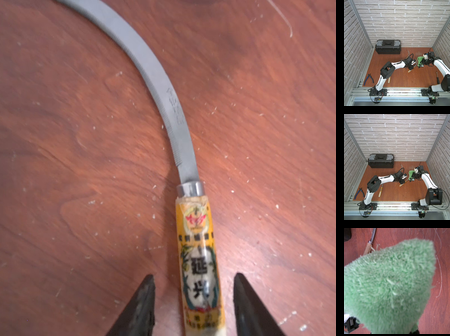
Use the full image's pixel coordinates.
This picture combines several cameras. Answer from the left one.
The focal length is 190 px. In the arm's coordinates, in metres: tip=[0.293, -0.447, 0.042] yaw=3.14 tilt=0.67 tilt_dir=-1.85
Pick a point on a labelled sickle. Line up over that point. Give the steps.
Labelled sickle: at (172, 117)
Where the gripper would land: (195, 279)
Gap right in the picture ~ -0.011 m
Gap up in the picture ~ 0.088 m
Picture right, in the arm's axes = (cos(yaw), sin(yaw)) = (cos(3.14), sin(3.14)) = (-1.000, 0.002)
Picture up, in the arm's axes = (-sin(yaw), cos(yaw)) = (-0.002, -1.000)
Move = gap right * picture right + gap up * picture up = -0.011 * (-1.000, 0.002) + 0.088 * (-0.002, -1.000) = (0.011, -0.088) m
Goal = tip + move = (0.293, -0.447) + (0.011, -0.088) = (0.304, -0.535) m
Distance to move = sqrt(0.011**2 + (-0.088)**2) = 0.089 m
Lined up before the move (within 0.02 m)? 0.089 >= 0.02, so no
